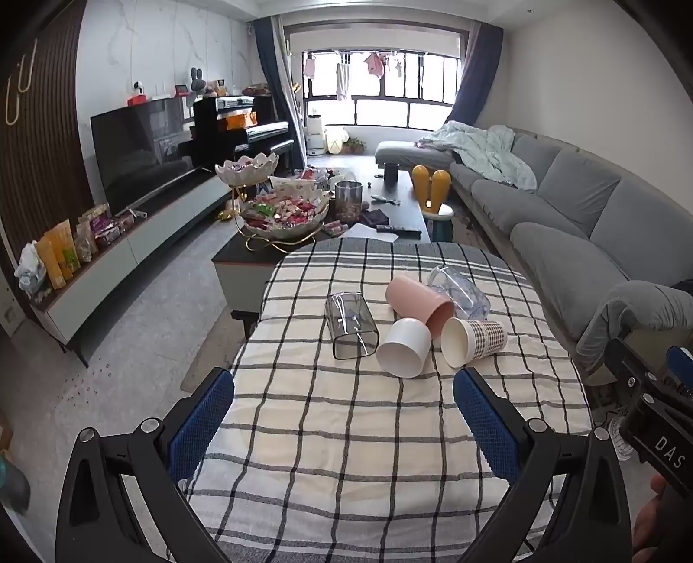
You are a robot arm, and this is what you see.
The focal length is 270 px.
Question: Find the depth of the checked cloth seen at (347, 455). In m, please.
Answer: 0.274 meters

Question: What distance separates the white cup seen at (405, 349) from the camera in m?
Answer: 0.329 meters

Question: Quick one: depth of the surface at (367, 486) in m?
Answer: 0.243 meters

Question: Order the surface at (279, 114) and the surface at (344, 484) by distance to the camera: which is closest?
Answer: the surface at (344, 484)

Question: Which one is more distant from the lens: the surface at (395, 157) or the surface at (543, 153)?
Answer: the surface at (395, 157)

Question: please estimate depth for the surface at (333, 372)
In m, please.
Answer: 0.370 meters

